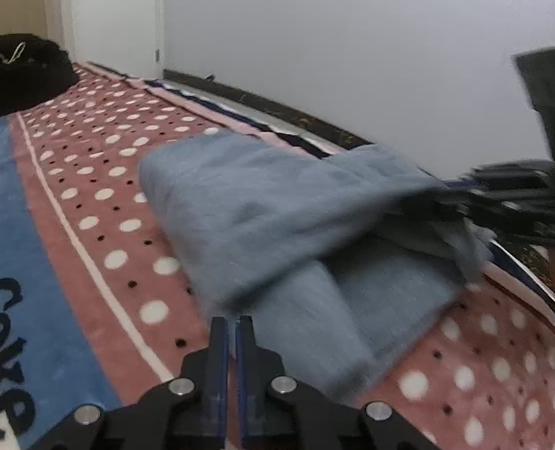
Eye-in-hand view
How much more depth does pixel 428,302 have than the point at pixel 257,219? 35 millimeters
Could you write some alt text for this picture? A robot gripper holds part of a folded gray-blue cloth on a polka-dot fabric surface.
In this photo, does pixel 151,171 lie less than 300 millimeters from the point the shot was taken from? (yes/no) yes
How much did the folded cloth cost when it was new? Can't tell from the photo
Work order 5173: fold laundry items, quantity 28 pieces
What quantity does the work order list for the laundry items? 28 pieces
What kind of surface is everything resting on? A patterned fabric with white dots
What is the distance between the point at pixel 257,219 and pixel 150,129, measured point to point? 326 millimeters
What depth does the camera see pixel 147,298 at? 191 millimeters
